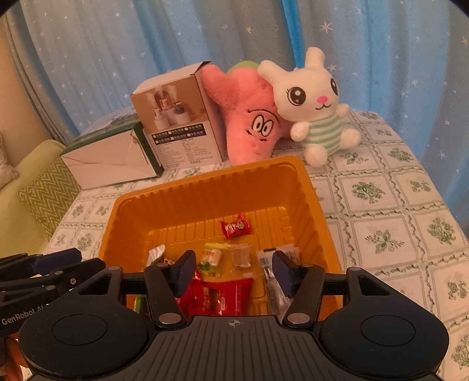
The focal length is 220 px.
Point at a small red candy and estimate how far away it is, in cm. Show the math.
Location: (236, 227)
Endpoints: (222, 231), (249, 222)
Span in the image = √((249 - 222)² + (231 - 222)²) = 28 px
Real span ≈ 3.8 cm
Depth = focal length × real span / span in the image = 220 × 3.8 / 28 = 29.9 cm
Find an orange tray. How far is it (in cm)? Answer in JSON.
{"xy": [205, 182], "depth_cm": 28.1}
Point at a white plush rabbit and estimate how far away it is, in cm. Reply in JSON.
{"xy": [314, 103], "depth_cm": 29.0}
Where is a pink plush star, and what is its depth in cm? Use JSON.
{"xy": [249, 117], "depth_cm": 35.5}
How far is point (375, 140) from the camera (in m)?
0.36
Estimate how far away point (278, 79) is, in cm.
29.9
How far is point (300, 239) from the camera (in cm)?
24.1
